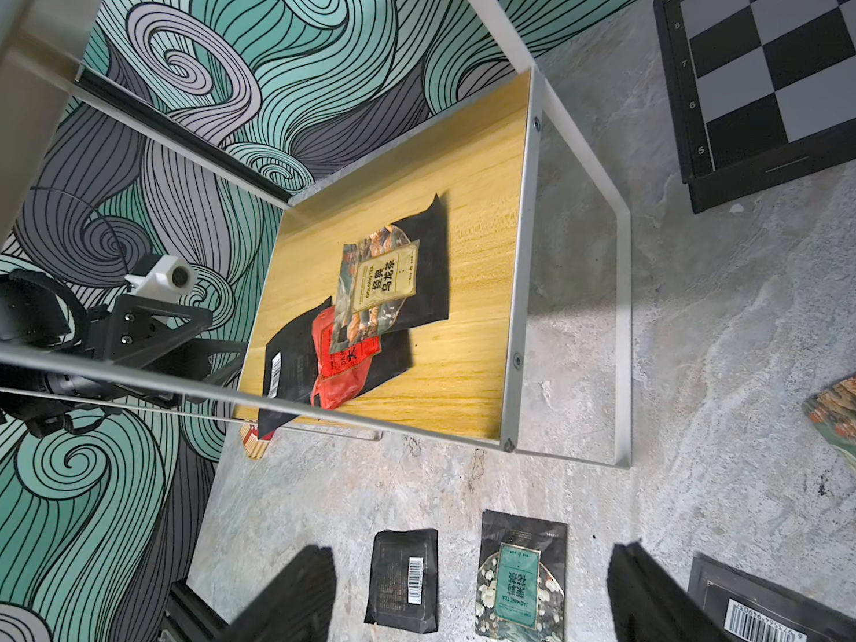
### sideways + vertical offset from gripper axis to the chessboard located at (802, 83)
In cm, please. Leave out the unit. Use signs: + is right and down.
20.9, -11.5

